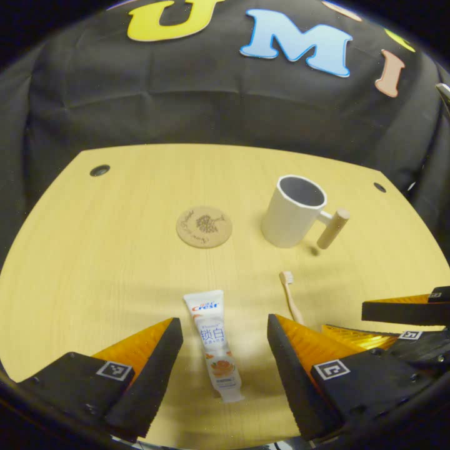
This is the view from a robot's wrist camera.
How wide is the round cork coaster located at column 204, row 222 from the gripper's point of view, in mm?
89

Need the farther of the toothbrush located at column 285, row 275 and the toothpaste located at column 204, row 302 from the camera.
toothbrush

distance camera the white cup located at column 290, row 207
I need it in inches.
10.0

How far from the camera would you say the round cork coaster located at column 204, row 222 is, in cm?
32.6

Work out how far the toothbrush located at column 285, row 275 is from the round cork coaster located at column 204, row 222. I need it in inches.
6.2

